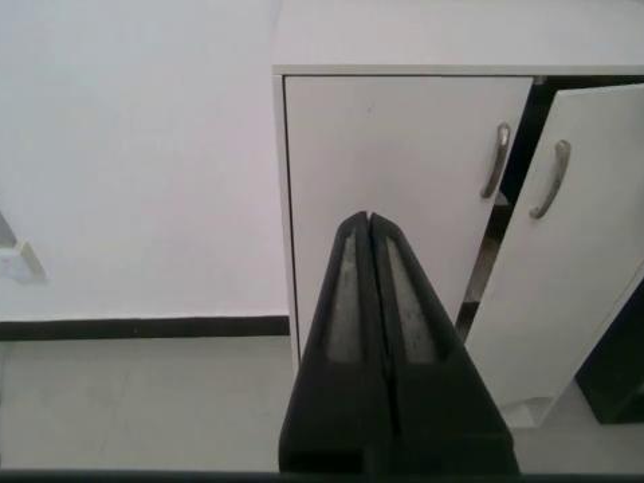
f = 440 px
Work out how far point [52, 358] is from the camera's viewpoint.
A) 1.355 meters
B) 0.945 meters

B

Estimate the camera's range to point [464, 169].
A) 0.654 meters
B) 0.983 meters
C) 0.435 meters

C

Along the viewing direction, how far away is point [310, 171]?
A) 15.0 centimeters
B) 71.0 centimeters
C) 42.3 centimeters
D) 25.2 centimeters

C

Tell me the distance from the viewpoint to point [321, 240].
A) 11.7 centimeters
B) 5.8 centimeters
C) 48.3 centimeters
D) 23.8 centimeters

C

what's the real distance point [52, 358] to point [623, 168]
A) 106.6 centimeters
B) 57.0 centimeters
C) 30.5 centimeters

A

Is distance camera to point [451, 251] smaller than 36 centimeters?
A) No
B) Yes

A

